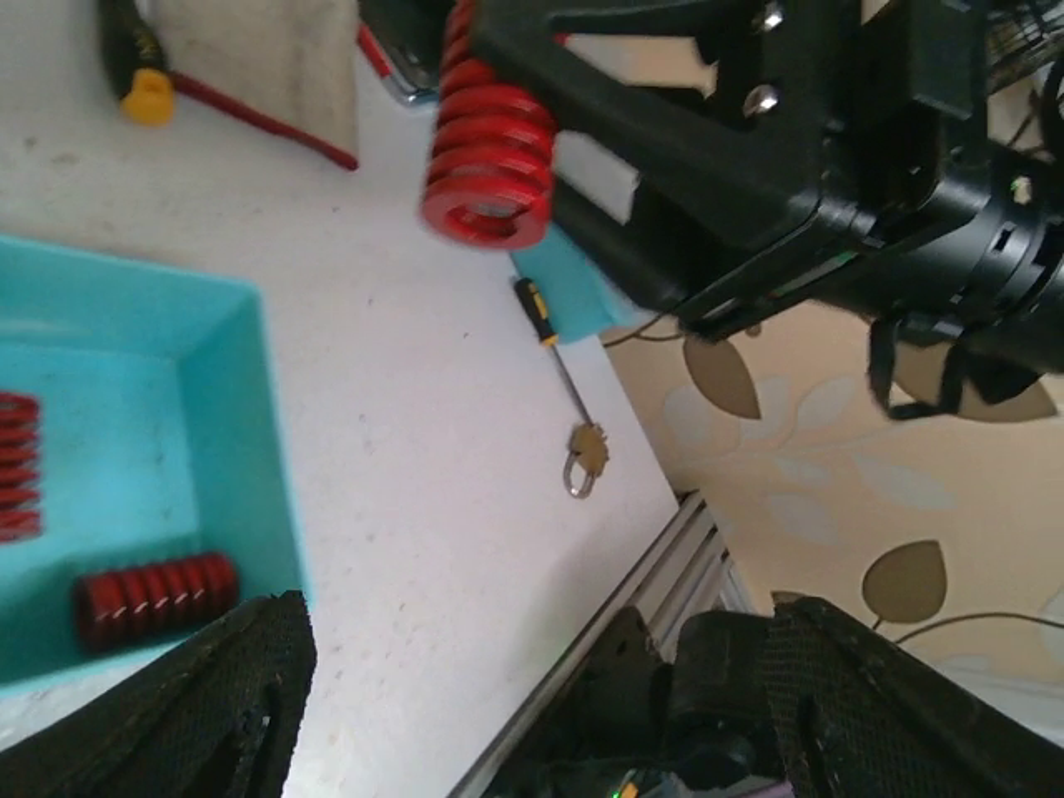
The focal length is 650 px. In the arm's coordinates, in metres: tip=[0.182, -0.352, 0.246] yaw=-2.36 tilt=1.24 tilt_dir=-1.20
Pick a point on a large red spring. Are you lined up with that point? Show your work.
Large red spring: at (20, 411)
Spot straight below the gripper: (41, 755)
Offset right in the image ≈ -0.056 m
Offset up in the image ≈ 0.105 m
Image right, in the arm's axes = (cos(yaw), sin(yaw)) = (cos(-2.36), sin(-2.36)) = (-0.710, -0.704)
Image up, in the arm's axes = (-sin(yaw), cos(yaw)) = (0.704, -0.710)
Move = offset right × image right + offset up × image up = -0.056 × (-0.710, -0.704) + 0.105 × (0.704, -0.710) = (0.114, -0.035) m
New position = tip + move = (0.182, -0.352) + (0.114, -0.035) = (0.296, -0.387) m
Length of the move = √(0.114² + (-0.035)²) = 0.119 m
Lined up (within 0.02 m)? 0.119 ≥ 0.02, so no
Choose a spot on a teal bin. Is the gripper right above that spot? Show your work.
Teal bin: at (142, 358)
Spot straight below the gripper: (41, 755)
Offset right in the image ≈ -0.023 m, after correcting for the viewing angle (in raw pixels, the point is right of the landing spot)
Offset up in the image ≈ 0.163 m
Image right, in the arm's axes = (cos(yaw), sin(yaw)) = (cos(-2.36), sin(-2.36)) = (-0.710, -0.704)
Image up, in the arm's axes = (-sin(yaw), cos(yaw)) = (0.704, -0.710)
Move = offset right × image right + offset up × image up = -0.023 × (-0.710, -0.704) + 0.163 × (0.704, -0.710) = (0.131, -0.100) m
New position = tip + move = (0.182, -0.352) + (0.131, -0.100) = (0.313, -0.452) m
Length of the move = √(0.131² + (-0.100)²) = 0.165 m
Lined up (within 0.02 m)? 0.165 ≥ 0.02, so no
